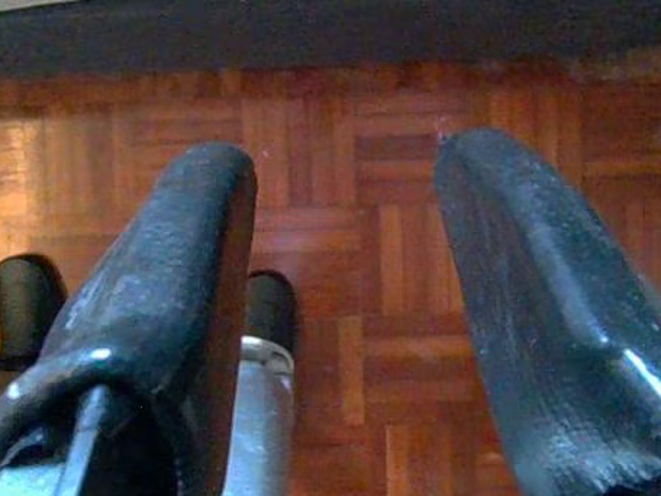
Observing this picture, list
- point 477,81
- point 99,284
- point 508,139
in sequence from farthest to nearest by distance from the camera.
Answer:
point 477,81, point 508,139, point 99,284

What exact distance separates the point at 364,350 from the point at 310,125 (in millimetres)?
273

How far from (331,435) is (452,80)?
1.460ft

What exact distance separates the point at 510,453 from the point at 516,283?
22 millimetres

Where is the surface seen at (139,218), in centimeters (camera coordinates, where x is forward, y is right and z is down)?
(7.0, -2.3, -0.4)

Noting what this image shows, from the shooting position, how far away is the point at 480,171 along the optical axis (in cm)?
8.0

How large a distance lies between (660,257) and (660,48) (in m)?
0.247

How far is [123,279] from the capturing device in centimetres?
6.1

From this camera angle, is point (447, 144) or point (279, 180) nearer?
point (447, 144)

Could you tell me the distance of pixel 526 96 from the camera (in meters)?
0.668

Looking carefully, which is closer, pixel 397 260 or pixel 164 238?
pixel 164 238

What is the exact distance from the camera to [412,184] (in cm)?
68.0

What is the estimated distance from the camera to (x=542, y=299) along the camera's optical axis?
0.062 m

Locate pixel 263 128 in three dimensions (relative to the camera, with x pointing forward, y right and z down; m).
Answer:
(0.676, -0.080, -0.141)

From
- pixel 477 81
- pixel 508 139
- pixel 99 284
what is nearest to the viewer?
pixel 99 284

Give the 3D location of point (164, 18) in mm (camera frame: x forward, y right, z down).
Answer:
(421, -124, -171)

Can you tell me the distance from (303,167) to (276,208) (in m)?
0.058

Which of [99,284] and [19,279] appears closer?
[99,284]

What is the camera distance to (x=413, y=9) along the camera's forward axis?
1.366 feet

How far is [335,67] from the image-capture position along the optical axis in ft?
2.173

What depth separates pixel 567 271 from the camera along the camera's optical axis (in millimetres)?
60

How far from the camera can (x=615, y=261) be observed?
6.3cm

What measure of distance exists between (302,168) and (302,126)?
49mm
